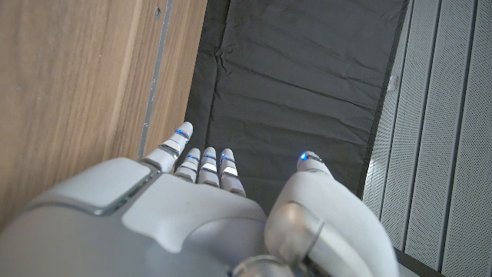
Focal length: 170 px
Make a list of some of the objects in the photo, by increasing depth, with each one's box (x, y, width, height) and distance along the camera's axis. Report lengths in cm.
brown wooden panel: [110, 0, 57, 159], 21.9 cm
brown wooden panel: [145, 0, 62, 154], 35.9 cm
black fabric sheet: [185, 0, 219, 212], 69.7 cm
grey perforated metal panel: [381, 0, 59, 249], 132.5 cm
grey perforated metal panel: [363, 1, 50, 217], 148.6 cm

